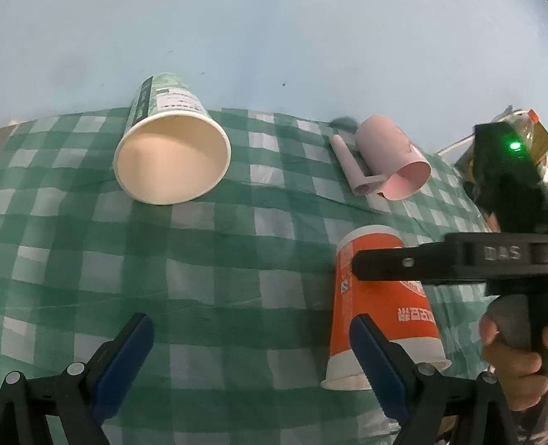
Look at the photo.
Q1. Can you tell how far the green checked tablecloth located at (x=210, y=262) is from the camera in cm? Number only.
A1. 18.3

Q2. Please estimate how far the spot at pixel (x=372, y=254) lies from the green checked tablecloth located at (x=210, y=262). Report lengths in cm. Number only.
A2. 11.3

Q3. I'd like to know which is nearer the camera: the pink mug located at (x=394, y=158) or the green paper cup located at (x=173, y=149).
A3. green paper cup

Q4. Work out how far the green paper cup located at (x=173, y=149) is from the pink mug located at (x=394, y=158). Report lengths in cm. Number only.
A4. 23.2

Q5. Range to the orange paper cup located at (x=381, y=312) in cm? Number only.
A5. 13.0

